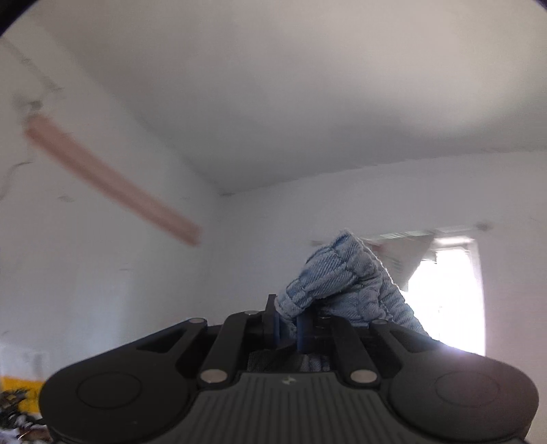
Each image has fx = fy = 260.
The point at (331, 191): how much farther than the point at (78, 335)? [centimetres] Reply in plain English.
Roughly 84 cm farther from the camera.
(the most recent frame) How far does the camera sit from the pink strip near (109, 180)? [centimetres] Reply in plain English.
I'd say 137 cm.
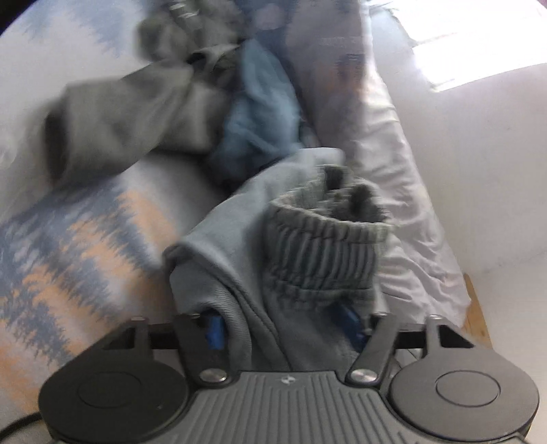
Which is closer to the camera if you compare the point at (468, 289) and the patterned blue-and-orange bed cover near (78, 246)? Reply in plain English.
The patterned blue-and-orange bed cover near (78, 246) is closer.
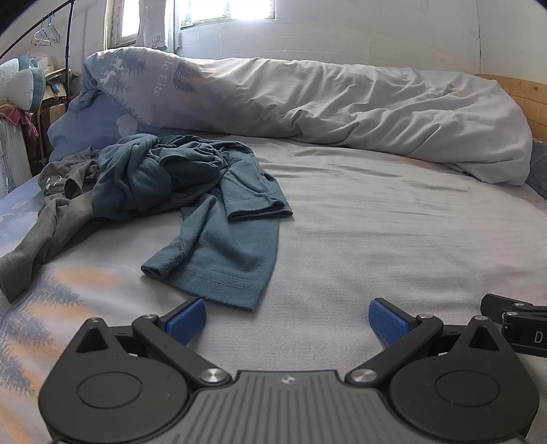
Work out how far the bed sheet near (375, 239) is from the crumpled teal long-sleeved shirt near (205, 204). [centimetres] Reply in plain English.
roughly 16 cm
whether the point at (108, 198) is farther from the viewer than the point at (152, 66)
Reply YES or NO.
NO
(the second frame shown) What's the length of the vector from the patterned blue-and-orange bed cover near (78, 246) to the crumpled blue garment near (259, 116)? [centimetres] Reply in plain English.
About 20 cm apart.
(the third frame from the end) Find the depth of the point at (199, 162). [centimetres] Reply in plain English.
It's about 204 cm away.
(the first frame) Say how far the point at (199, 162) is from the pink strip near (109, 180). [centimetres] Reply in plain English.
approx 84 cm
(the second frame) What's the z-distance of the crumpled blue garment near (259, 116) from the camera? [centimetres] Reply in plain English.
Approximately 23 cm.
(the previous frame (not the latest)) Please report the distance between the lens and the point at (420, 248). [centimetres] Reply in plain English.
Roughly 77 cm.
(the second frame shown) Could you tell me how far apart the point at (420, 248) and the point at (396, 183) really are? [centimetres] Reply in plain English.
That's roughly 24 cm.
